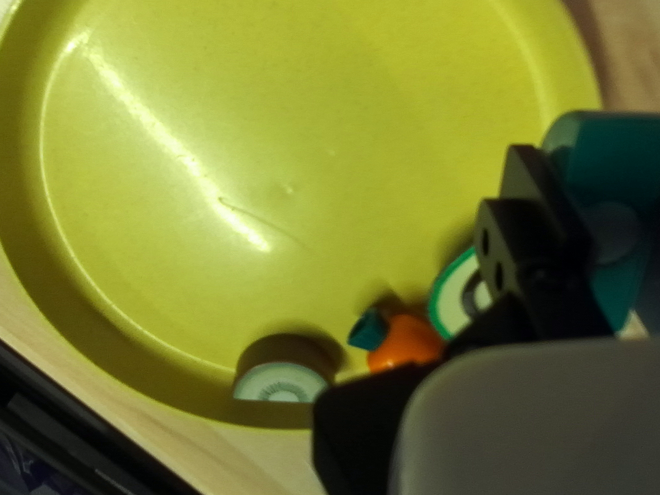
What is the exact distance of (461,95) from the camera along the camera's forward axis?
0.264 metres

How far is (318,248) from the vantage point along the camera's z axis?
0.304 metres

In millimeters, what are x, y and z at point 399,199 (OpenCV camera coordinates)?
(31, -22, 290)

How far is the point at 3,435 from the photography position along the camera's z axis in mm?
349

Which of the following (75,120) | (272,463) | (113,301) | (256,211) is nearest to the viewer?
(75,120)

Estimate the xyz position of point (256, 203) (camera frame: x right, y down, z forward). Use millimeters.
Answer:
(-33, -20, 291)

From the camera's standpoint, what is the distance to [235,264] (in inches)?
12.13

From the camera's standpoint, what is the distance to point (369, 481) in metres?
0.089

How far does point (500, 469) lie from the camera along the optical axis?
6.7 cm

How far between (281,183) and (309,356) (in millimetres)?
90

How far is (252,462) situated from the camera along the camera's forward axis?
38.5 centimetres

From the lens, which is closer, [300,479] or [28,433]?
[28,433]

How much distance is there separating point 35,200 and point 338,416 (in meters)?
0.233

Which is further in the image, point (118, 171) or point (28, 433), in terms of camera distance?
point (28, 433)

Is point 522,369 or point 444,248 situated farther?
point 444,248

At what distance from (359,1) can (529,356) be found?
19.7 cm

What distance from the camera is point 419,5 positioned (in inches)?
9.61

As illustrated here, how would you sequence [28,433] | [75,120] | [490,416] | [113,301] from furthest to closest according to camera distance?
[28,433] > [113,301] > [75,120] > [490,416]

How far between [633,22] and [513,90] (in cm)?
5.1

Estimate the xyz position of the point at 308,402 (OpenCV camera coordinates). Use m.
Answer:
(-0.011, 0.076, 0.327)

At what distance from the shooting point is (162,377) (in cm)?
33.1

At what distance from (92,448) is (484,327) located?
0.330 meters
